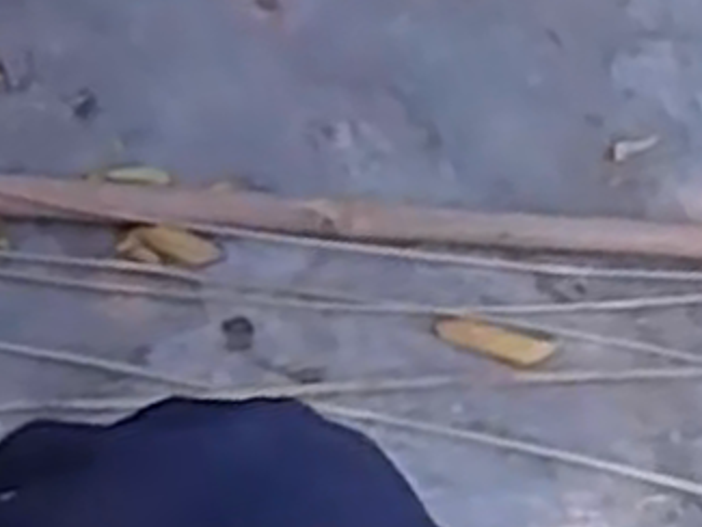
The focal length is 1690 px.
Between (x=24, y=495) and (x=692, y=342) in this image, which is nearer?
(x=24, y=495)

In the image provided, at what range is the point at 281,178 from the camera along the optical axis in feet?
4.256

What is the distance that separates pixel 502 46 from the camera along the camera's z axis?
1372mm

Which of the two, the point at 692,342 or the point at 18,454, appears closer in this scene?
the point at 18,454

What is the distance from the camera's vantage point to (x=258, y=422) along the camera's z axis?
518 mm

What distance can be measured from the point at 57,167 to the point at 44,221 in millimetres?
57

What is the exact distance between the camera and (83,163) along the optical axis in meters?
1.291

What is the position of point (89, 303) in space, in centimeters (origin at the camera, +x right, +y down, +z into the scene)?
(-18.8, 2.9, 121.9)

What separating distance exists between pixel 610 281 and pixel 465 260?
4.17 inches

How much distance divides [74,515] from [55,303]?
0.728 meters

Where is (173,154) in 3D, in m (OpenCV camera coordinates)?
(-0.136, -0.084, 1.298)

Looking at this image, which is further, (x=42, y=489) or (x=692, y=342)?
(x=692, y=342)

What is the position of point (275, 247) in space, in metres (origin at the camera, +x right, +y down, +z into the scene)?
(-0.055, -0.012, 1.238)

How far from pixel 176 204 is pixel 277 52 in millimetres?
181

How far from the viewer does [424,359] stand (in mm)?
1195

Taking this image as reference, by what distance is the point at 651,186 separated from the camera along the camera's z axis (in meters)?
1.316

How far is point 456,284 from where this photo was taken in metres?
1.228

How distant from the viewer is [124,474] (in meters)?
0.505

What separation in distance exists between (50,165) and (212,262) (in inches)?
6.01

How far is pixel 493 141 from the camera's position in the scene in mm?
1329

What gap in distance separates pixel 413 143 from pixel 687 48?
243mm
